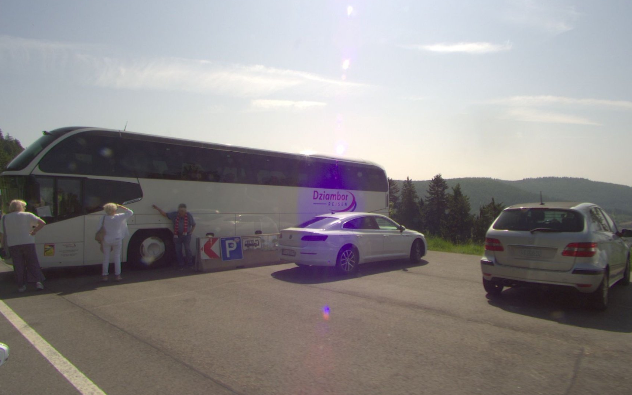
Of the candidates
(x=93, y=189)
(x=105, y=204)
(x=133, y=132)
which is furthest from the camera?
(x=133, y=132)

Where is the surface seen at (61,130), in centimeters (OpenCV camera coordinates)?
(-567, -144, 834)

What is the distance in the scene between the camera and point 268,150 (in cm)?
1197

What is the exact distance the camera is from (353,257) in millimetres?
8606

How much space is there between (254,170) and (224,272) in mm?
3609

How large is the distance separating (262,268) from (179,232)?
2299 millimetres

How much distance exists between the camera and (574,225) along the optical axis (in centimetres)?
556

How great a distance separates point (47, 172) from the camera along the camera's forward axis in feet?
26.2

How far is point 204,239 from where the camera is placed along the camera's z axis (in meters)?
9.13

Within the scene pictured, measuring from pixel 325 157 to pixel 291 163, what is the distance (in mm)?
1729

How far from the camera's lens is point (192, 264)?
964 centimetres

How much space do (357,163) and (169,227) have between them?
7735 millimetres

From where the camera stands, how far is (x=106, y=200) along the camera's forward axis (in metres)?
8.68

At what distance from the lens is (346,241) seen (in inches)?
330

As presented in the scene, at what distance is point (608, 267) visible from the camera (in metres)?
5.10

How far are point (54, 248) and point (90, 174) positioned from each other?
173 centimetres

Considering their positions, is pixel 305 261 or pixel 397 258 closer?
pixel 305 261

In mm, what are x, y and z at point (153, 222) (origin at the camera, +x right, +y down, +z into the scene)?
(-4125, 623, 9376)

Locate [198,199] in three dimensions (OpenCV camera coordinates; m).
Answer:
(-3.25, 0.05, 10.16)

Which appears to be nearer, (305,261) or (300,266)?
(305,261)

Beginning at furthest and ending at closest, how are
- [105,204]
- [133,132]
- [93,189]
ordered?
1. [133,132]
2. [93,189]
3. [105,204]

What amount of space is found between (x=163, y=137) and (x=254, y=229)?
361 centimetres
